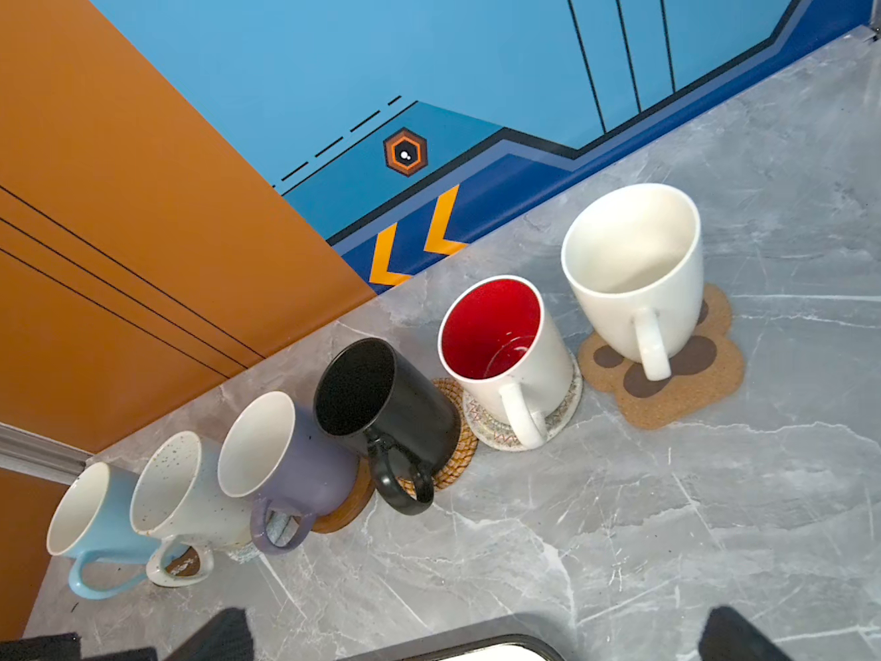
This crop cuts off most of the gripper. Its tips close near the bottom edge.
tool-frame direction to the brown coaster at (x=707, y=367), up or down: down
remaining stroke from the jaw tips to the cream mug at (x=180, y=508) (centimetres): 23.3
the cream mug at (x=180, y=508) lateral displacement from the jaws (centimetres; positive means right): -25.2
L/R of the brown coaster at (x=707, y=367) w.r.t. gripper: right
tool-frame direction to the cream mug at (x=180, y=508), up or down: down
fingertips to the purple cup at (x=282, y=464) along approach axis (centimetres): 22.3
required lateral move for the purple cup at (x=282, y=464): left
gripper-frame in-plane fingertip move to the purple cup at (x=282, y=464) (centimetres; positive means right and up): (-15.2, -12.8)
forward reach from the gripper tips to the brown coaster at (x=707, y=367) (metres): 0.224
